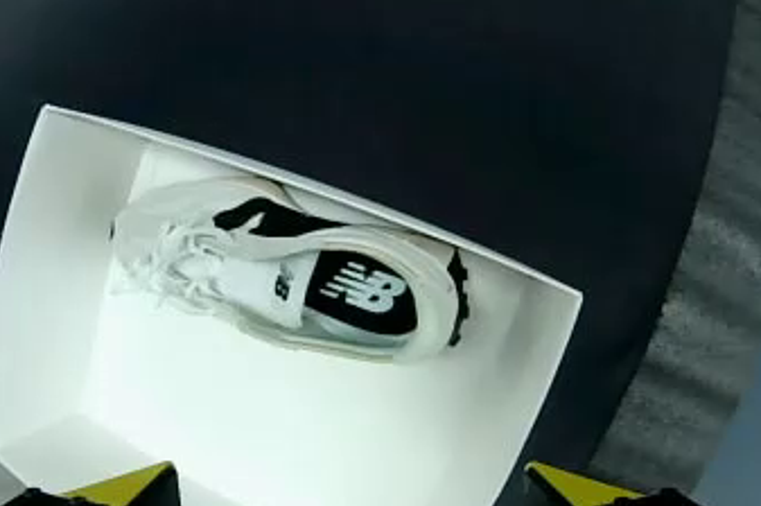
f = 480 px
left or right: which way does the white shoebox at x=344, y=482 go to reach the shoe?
Left.
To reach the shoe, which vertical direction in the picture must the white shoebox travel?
Up.
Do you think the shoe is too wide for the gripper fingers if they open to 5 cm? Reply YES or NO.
YES.
